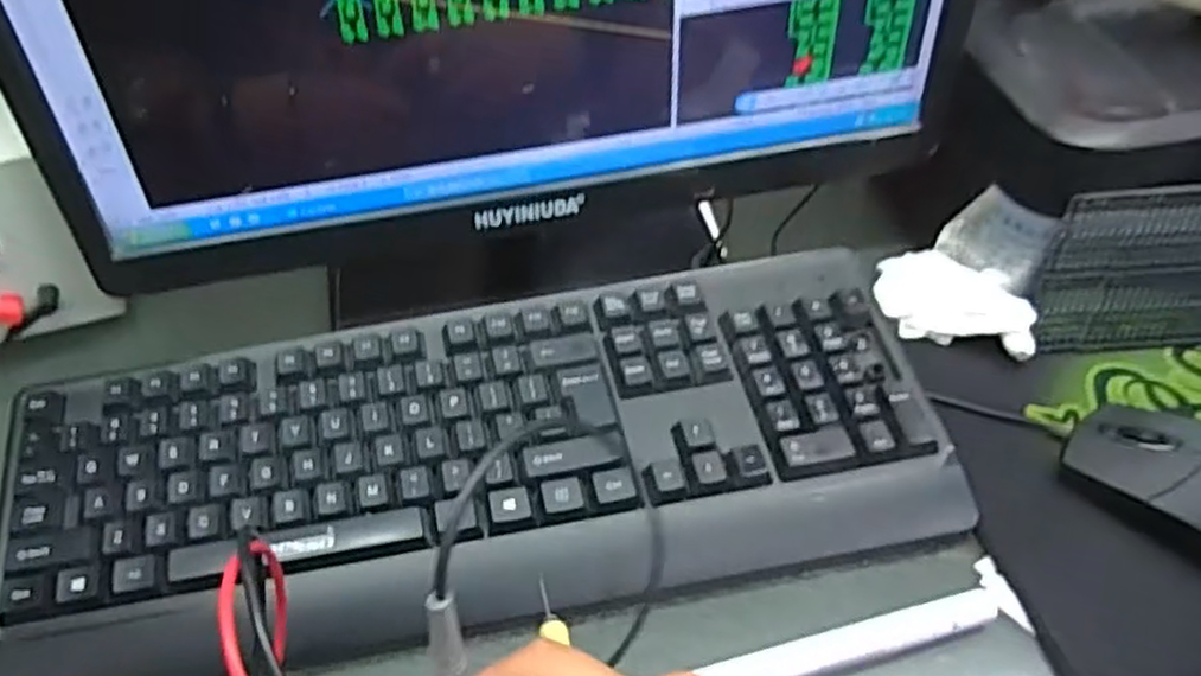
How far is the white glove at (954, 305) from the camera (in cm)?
48.1
